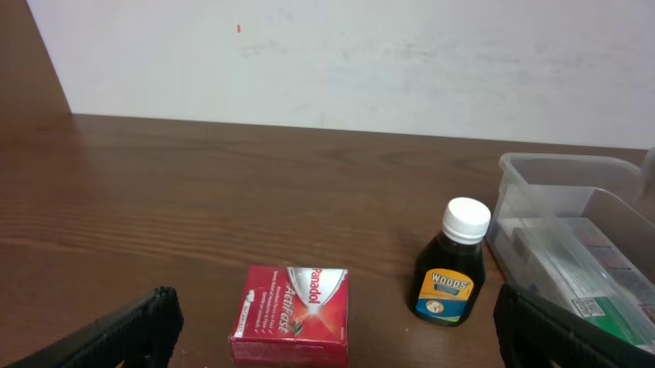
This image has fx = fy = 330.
Query: If grasping right here misses the white cap at (467, 216), should the retry be further to the right or left in the camera view?
Result: Right.
Query: Which half of a non-mirrored copy of this photo contains the white cap at (467, 216), right or left?
Result: Right.
